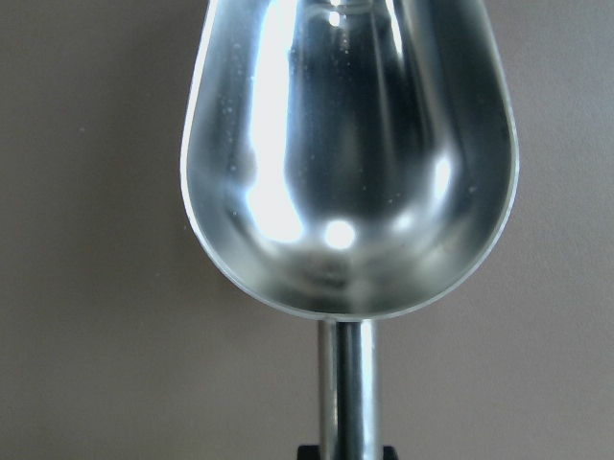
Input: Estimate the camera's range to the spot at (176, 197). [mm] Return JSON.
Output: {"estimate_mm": 192}
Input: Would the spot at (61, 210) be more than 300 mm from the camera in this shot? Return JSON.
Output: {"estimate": false}
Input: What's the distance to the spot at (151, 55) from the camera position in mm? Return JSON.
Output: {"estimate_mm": 186}
